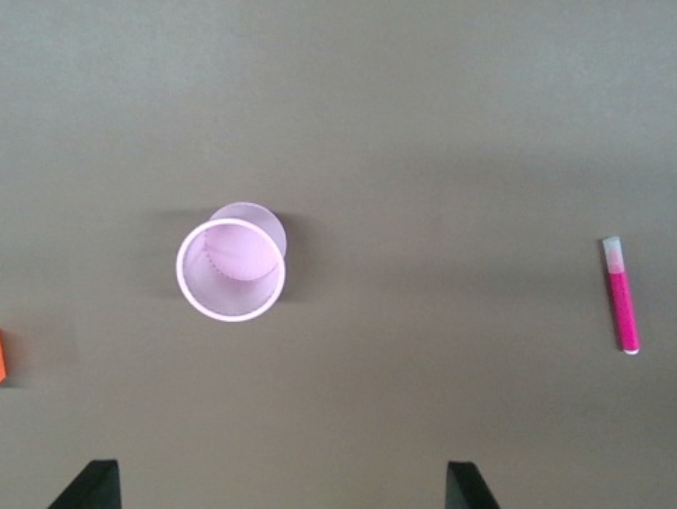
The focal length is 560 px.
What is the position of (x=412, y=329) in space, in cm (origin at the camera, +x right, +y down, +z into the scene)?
(7.7, 7.9, 58.4)

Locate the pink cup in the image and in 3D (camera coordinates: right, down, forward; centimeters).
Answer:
(233, 269), at (-10.6, 1.5, 55.4)

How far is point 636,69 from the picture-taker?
0.524 metres

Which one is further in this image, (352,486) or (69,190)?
(352,486)

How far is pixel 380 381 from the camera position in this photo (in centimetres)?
59.8

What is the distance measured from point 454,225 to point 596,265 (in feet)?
0.508

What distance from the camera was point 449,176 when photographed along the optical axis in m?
0.544

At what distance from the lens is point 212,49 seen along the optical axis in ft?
1.659

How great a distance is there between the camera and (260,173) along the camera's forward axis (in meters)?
0.536

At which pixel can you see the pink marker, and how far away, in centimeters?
(622, 298), 57.5 centimeters

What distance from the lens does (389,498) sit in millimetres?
639

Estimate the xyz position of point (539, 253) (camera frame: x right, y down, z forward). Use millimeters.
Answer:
(203, 0, 568)

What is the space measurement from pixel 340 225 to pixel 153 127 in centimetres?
20.0

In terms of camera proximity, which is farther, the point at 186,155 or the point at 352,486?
the point at 352,486

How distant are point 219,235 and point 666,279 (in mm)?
460

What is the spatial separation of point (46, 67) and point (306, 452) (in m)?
0.473

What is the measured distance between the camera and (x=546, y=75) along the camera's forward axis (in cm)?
52.2

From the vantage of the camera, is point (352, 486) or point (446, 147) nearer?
point (446, 147)

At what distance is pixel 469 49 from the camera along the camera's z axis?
51.4 centimetres
